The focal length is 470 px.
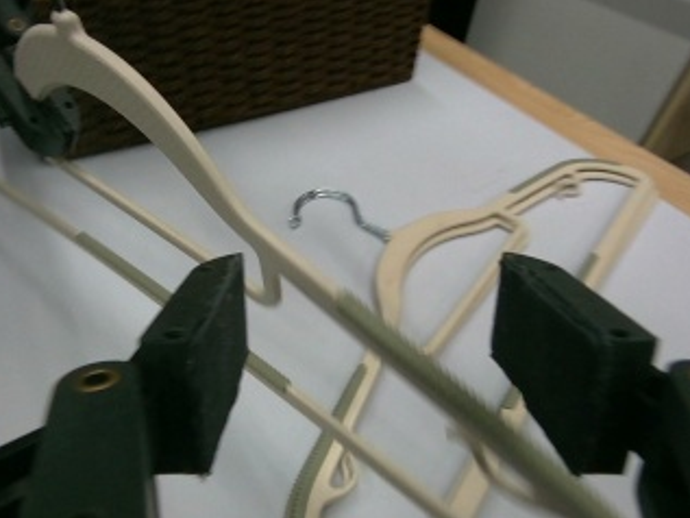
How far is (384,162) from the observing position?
0.410 metres

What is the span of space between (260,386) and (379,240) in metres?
0.139

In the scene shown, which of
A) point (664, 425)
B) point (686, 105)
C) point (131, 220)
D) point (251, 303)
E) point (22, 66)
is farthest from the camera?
point (686, 105)

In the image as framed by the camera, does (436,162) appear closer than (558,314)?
No

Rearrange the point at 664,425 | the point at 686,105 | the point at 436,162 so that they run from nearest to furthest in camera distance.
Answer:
1. the point at 664,425
2. the point at 436,162
3. the point at 686,105

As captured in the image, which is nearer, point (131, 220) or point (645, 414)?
point (645, 414)

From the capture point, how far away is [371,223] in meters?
0.355

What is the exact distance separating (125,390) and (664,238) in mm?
407

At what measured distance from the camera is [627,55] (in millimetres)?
1296

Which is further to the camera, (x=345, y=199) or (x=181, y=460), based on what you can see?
(x=345, y=199)

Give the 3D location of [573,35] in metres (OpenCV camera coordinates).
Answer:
(0.658, -0.644, 1.379)

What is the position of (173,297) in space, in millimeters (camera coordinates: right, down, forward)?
(-30, 7, 82)

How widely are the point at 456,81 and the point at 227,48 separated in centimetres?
25.9

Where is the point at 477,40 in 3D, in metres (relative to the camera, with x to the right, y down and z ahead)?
(0.450, -0.745, 1.619)

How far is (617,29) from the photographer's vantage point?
4.223 feet

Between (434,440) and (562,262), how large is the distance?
6.73 inches

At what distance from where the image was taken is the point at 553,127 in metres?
0.504

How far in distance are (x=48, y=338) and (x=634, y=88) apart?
1517mm

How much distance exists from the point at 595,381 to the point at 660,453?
0.013m

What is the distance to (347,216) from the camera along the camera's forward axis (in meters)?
0.359

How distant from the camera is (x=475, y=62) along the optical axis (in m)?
0.593

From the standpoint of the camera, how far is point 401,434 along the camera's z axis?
244 millimetres

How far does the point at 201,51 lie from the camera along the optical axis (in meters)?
0.376
